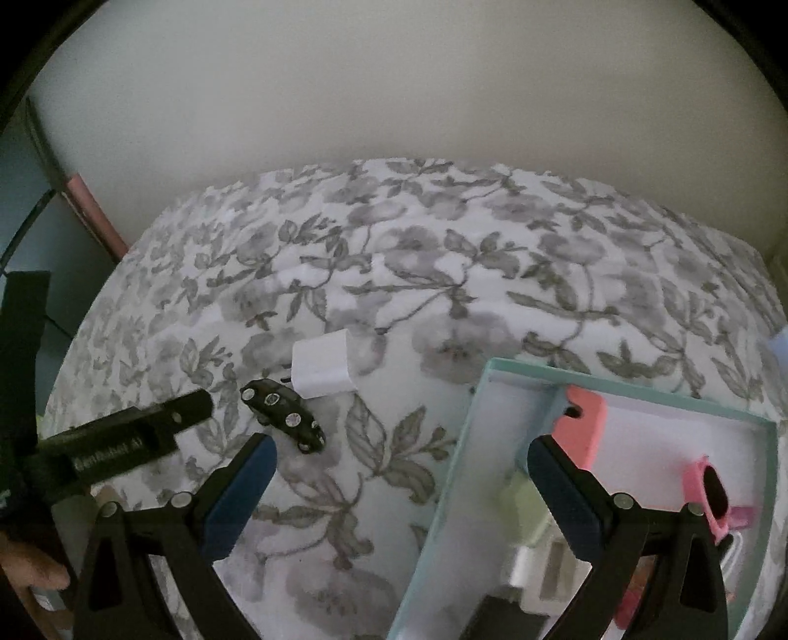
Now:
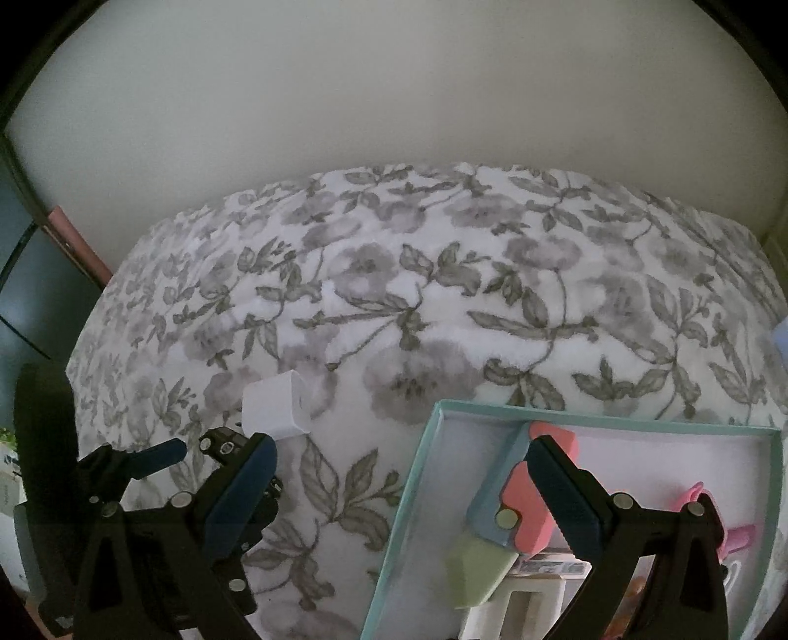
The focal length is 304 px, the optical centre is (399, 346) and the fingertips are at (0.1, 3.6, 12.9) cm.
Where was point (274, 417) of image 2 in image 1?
[325, 371]
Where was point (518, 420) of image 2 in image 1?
[557, 383]
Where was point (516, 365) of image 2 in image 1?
[550, 339]
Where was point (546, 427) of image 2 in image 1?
[580, 390]
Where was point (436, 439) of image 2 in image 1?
[483, 396]
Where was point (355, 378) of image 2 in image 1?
[404, 342]
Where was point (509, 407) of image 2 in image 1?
[553, 369]
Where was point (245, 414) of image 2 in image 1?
[294, 367]
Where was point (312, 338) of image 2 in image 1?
[364, 304]
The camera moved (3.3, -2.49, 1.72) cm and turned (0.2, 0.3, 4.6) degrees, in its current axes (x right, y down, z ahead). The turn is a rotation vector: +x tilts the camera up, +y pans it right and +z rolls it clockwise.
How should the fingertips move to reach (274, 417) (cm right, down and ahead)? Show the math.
In image 1: (325, 371)
Lens distortion: too large to triangulate
Depth ≈ 17.5 cm
Right of the camera ≈ -7.8 cm
Down from the camera ≈ 4.4 cm
Offset = (right, down, depth) − fingertips = (-7.8, 4.4, 17.5) − (0.1, 3.6, 12.9) = (-7.9, 0.8, 4.6) cm
Would closing now pinch that exact spot? no
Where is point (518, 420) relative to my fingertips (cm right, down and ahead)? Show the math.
In image 1: (557, 383)
Lens distortion: large, but it mostly cancels out here
Corrected for the turn = (557, 383) rotated by (-0.2, -0.3, -4.6) degrees = (558, 371)
Shift in y = 371 − 420 = -49 px
Pixels from centre = 371 − 346 = 25 px
Depth = (focal length × move down − pixels from centre × move ahead) / shift = (304 × (-2.49) − 25 × 1.72) / (-49) = (-756.96 − 43) / (-49) = -799.96 / (-49) = 16.3 cm
Right of the camera ≈ 6.9 cm
Down from the camera ≈ 4.2 cm
Offset = (right, down, depth) − fingertips = (6.9, 4.2, 16.3) − (0.1, 3.6, 12.9) = (6.8, 0.6, 3.4) cm
Would closing now pinch that exact spot? no
